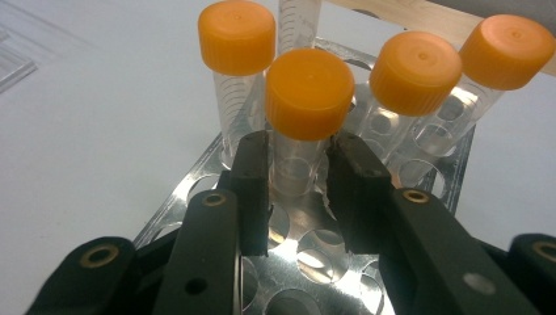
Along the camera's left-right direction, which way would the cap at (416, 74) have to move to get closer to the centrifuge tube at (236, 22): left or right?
left
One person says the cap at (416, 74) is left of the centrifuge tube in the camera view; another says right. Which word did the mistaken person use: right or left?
left
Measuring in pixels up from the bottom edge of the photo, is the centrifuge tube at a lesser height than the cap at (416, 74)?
no
